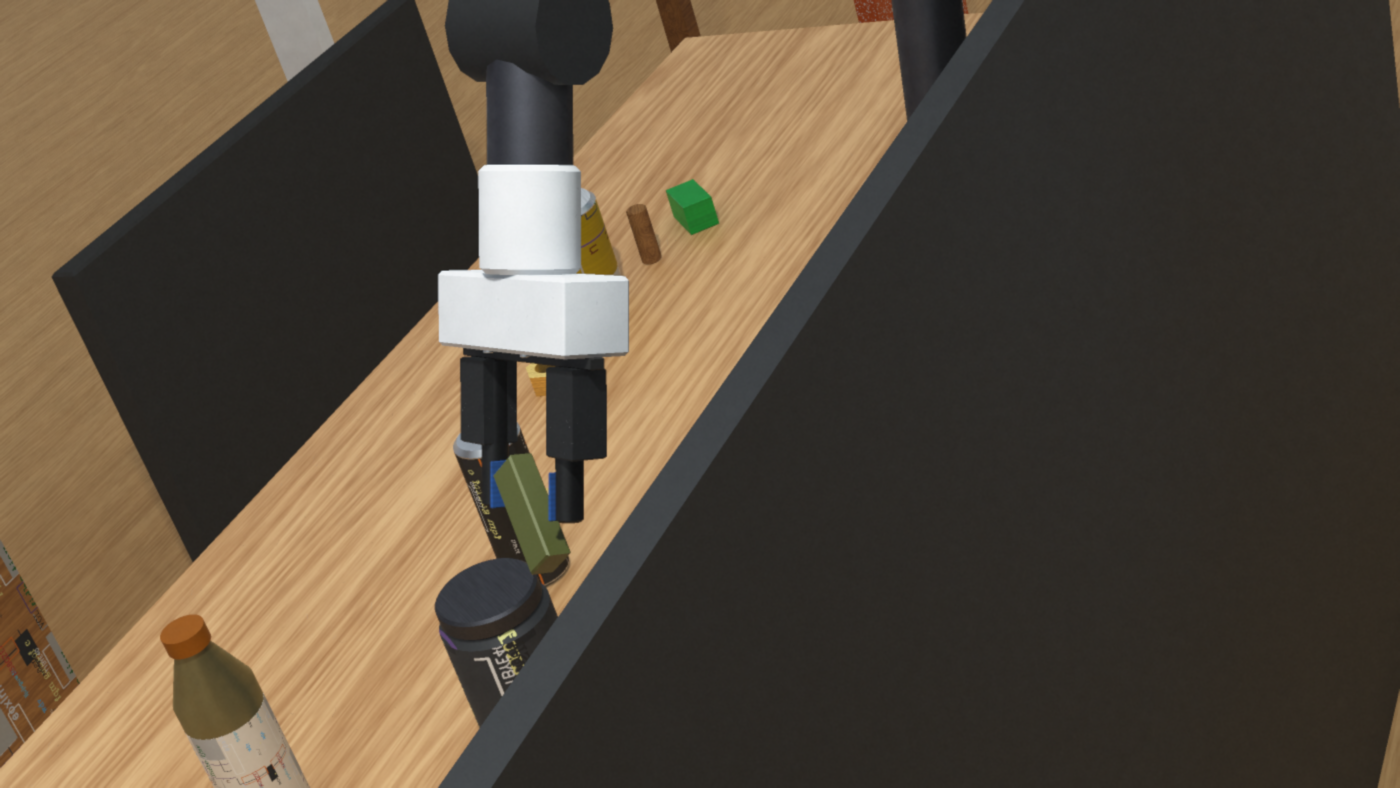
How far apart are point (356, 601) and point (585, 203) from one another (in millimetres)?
464

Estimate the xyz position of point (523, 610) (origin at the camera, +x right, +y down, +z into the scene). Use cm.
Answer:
(-11.5, 14.1, 129.9)

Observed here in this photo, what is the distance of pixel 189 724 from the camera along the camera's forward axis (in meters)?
1.316

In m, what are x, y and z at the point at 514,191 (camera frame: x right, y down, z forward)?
(-0.093, -0.101, 0.997)

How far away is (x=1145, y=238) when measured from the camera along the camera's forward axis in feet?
4.345

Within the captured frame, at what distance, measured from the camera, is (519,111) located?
997mm

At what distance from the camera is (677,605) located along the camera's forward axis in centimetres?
77.4

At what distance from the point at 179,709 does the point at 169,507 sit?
1.477 metres

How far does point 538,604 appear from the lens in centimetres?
131.6

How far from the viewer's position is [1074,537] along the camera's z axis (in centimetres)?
120.1

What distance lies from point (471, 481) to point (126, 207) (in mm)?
3275

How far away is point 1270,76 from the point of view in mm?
1633

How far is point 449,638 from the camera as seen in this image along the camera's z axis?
131.3cm

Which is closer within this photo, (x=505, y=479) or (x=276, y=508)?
(x=505, y=479)

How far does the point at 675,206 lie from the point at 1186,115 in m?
0.712

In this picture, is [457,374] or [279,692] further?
[457,374]

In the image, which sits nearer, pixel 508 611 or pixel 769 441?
pixel 769 441
